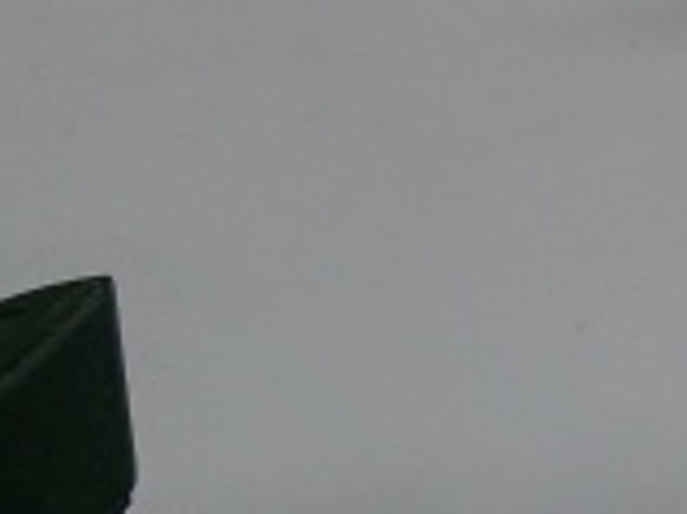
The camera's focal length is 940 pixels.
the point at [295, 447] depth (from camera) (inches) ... 8
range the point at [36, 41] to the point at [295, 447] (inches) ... 7
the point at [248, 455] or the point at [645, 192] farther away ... point at [645, 192]
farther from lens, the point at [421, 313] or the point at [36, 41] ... point at [36, 41]
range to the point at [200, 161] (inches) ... 11
